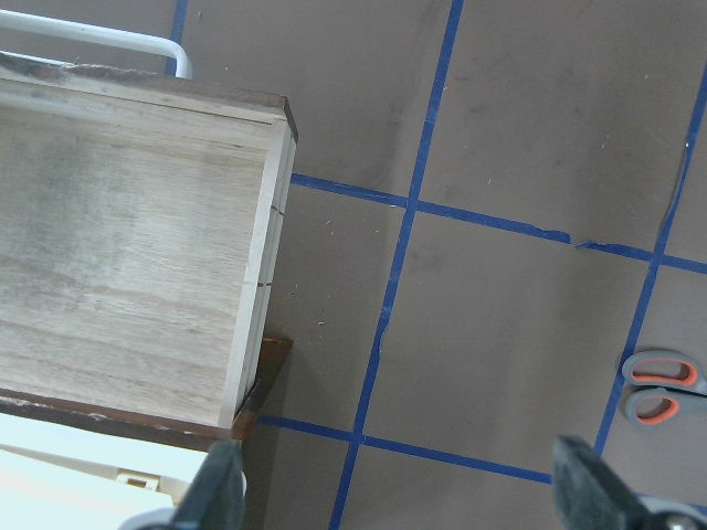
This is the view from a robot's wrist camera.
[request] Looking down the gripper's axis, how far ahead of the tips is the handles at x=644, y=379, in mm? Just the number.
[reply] 328
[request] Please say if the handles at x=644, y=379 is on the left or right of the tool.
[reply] right
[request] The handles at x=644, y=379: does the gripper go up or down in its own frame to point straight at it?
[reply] down
